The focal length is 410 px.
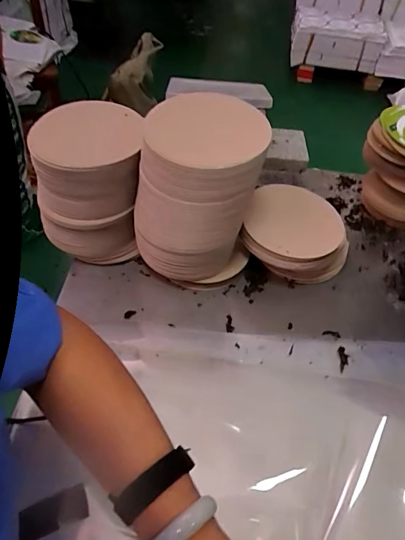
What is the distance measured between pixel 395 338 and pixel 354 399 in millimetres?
151

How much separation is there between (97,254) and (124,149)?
179mm

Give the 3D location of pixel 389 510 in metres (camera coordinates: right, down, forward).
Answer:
(0.216, 0.279, 0.472)

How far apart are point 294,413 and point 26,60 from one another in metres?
1.36

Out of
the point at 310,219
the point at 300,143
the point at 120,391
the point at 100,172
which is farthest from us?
the point at 300,143

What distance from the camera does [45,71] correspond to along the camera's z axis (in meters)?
1.34

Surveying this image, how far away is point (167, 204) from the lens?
1.685 ft

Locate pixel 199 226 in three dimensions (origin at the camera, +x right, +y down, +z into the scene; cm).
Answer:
(-0.4, -5.6, 52.3)

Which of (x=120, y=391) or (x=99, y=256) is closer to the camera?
(x=120, y=391)

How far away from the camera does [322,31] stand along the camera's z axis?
6.851ft

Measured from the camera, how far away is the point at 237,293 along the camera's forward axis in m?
0.65

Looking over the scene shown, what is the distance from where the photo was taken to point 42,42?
1.41 metres

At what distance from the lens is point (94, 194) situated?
0.55 m

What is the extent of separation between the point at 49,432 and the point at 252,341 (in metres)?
0.29

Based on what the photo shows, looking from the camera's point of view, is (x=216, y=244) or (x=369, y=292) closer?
(x=216, y=244)

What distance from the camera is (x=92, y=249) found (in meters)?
0.62

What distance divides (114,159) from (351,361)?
0.42 metres

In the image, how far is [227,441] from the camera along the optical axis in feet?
1.60

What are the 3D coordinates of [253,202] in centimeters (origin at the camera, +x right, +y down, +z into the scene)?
(7.8, -10.2, 62.0)

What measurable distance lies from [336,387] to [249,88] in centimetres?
50.9

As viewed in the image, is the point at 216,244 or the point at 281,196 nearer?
the point at 216,244

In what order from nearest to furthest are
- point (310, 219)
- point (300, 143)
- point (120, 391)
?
point (120, 391) → point (310, 219) → point (300, 143)

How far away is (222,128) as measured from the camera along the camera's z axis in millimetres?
528
